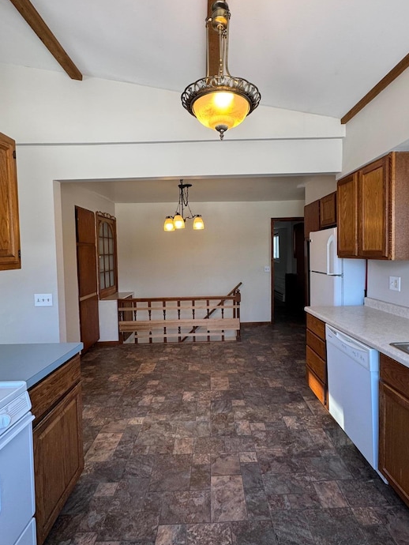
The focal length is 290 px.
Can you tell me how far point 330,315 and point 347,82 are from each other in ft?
6.01

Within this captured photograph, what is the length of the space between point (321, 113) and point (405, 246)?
57.7 inches

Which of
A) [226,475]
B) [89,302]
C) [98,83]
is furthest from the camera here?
[89,302]

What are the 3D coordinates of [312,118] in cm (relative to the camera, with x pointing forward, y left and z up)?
(266, -102, 145)

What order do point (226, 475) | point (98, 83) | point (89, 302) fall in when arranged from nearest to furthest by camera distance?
point (226, 475) < point (98, 83) < point (89, 302)

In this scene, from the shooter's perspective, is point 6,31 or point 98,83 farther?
point 98,83

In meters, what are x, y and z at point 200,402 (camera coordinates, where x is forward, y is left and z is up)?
(2.83, 0.03, -1.25)

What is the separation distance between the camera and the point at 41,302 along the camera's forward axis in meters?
2.80

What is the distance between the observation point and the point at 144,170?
279 cm

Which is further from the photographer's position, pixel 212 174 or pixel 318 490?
pixel 212 174

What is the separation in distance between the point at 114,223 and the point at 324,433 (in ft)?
16.2

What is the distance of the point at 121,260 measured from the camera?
5.96 m

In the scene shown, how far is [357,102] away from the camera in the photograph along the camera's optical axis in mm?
2317

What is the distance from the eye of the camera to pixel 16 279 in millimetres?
2789

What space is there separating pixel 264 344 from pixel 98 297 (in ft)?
9.09

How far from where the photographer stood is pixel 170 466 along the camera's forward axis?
1994 millimetres

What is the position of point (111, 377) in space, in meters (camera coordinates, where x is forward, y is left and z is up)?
(3.49, 1.09, -1.23)

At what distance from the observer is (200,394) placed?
3.00 m

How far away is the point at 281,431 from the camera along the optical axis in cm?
231

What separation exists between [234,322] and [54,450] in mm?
3428

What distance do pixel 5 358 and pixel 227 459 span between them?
1549 millimetres

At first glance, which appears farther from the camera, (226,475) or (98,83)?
(98,83)

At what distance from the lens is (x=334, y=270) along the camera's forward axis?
9.41ft
